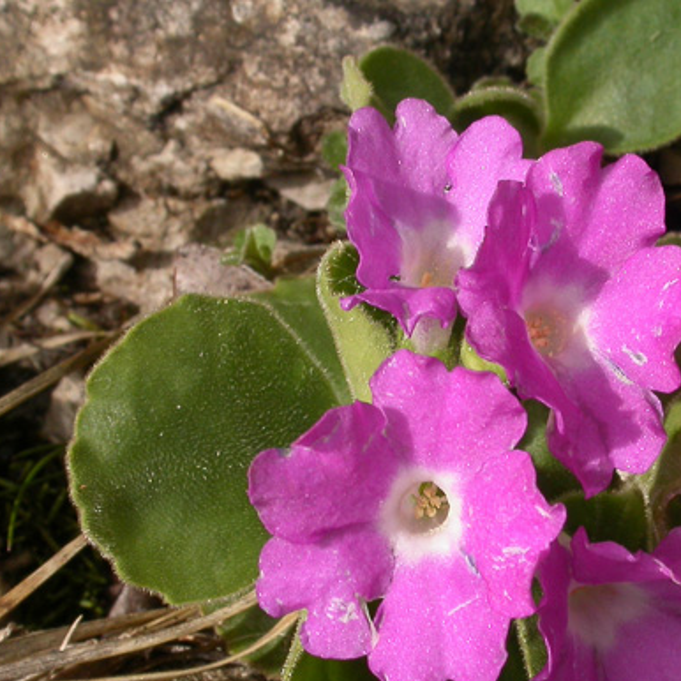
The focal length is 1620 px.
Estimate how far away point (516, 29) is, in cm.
16.2
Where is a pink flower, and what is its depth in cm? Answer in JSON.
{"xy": [408, 528], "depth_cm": 11.7}
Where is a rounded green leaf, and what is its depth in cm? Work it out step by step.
Position in the image: (196, 434)
Edge pixels: (122, 576), (284, 286)
Span in the image = √((284 - 122)² + (576 - 286)²) = 332 px
Physical span ≈ 2.7 cm
Depth = focal length · physical span / span in the image = 1620 · 2.7 / 332 = 13.2 cm
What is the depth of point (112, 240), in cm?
16.8
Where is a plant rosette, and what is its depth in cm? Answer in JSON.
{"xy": [590, 468], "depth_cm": 11.4}
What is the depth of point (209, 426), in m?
0.131
